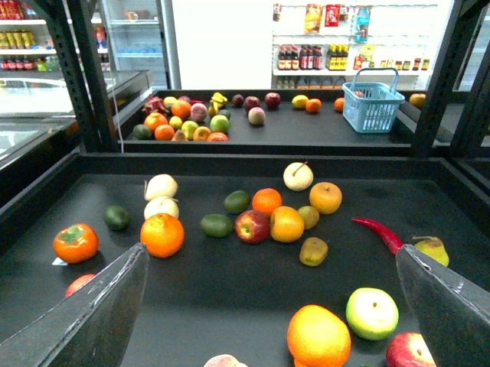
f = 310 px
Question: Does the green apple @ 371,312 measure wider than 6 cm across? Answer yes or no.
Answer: Yes.

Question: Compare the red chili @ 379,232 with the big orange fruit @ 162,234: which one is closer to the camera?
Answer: The big orange fruit, by the look of it.

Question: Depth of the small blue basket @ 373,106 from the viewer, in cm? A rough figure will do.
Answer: Roughly 141 cm from the viewpoint.

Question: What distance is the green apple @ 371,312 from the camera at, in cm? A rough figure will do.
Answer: Approximately 51 cm.

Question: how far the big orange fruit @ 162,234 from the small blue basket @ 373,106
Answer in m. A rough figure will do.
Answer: Around 1.17 m.

